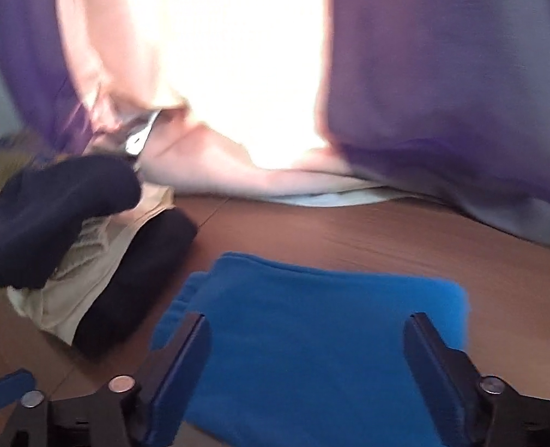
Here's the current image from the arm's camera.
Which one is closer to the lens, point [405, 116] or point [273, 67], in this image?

point [405, 116]

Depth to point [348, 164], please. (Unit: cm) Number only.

42.1

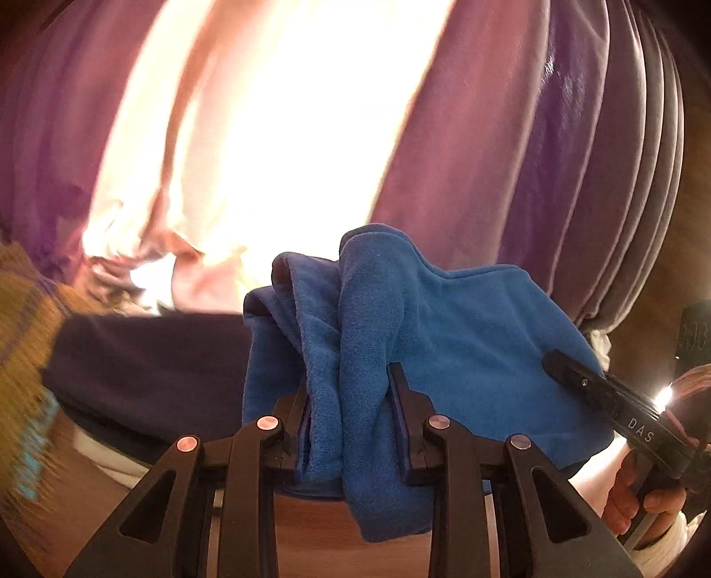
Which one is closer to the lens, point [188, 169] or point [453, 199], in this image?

point [188, 169]

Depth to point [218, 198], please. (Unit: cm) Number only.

31.6

